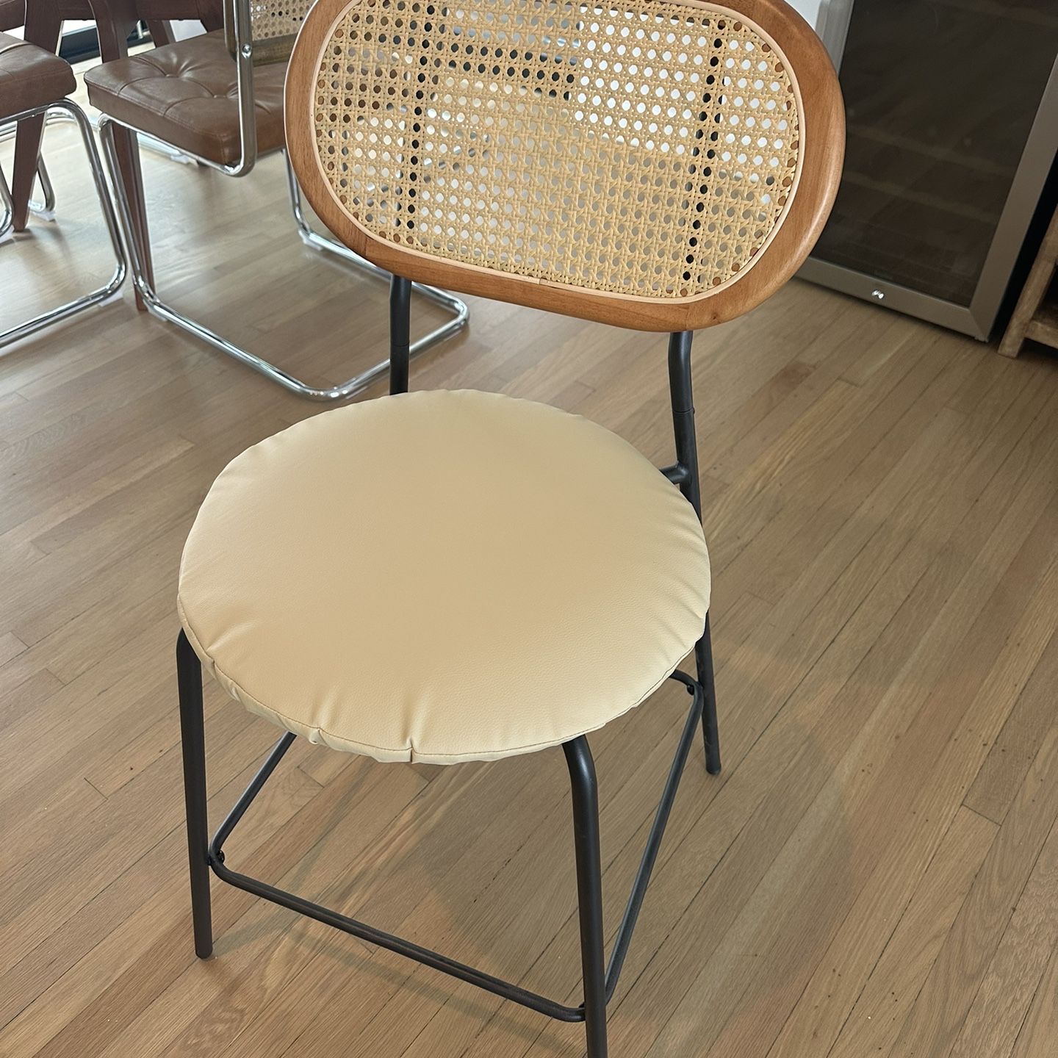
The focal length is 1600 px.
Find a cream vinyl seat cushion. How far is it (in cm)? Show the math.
Location: (441, 577)
Edge pixels: (183, 581), (708, 572)
Size in the image = √((708 − 183)² + (581 − 572)²) = 525 px
True size ≈ 41.9 cm
Distance = focal length × true size / size in the image = 1600 × 41.9 / 525 = 127.7 cm
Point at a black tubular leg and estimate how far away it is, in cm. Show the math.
Location: (694, 497)
Edge pixels: (678, 331), (713, 772)
Size in the image = √((713 − 678)² + (772 − 331)²) = 442 px
True size ≈ 40.2 cm
Distance = focal length × true size / size in the image = 1600 × 40.2 / 442 = 145.5 cm
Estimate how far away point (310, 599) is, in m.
1.26
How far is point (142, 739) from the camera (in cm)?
179.0
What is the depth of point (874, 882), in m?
1.68
